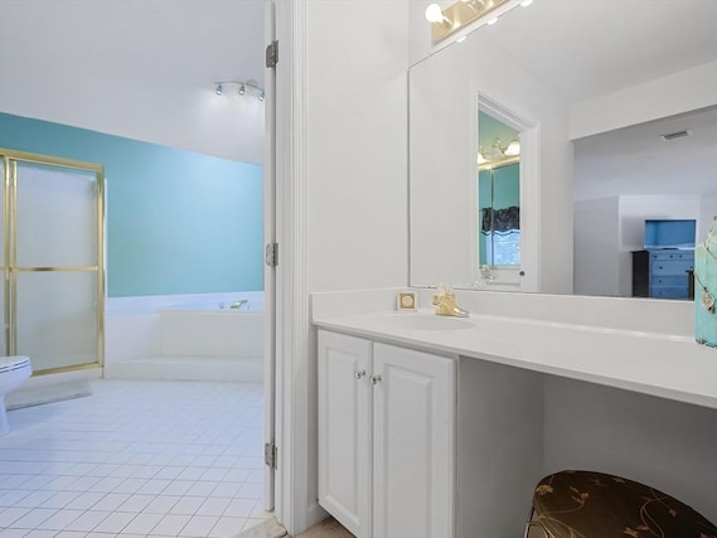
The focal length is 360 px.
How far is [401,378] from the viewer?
3.48 ft

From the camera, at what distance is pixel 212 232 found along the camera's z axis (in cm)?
444

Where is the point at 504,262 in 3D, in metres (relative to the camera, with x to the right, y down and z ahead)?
(0.61, -0.03, 1.50)

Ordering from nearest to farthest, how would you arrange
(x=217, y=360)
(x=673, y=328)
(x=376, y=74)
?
(x=673, y=328)
(x=376, y=74)
(x=217, y=360)

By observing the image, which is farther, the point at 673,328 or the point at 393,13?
the point at 393,13

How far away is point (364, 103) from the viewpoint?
1601 millimetres

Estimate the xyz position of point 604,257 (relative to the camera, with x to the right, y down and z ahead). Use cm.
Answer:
(83, -4, 119)

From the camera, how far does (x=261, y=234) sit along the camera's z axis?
15.7ft

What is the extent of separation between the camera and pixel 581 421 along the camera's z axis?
1187 mm

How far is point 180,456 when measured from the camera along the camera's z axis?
197 cm

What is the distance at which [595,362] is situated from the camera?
762 mm

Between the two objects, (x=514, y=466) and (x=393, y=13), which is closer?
(x=514, y=466)

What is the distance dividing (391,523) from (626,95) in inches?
60.0

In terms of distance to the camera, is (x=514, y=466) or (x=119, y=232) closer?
(x=514, y=466)

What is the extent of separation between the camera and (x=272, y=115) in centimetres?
148

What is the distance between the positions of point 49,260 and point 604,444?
418cm

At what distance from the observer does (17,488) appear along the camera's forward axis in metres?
1.71

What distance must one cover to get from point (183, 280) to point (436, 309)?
3559 millimetres

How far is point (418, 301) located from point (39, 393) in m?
3.15

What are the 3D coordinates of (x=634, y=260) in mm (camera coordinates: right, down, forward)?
(881, -28, 1124)

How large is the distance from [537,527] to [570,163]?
1125 millimetres

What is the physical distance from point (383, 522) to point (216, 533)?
70cm

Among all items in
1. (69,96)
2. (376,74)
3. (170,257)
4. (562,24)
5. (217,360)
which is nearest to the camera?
(562,24)
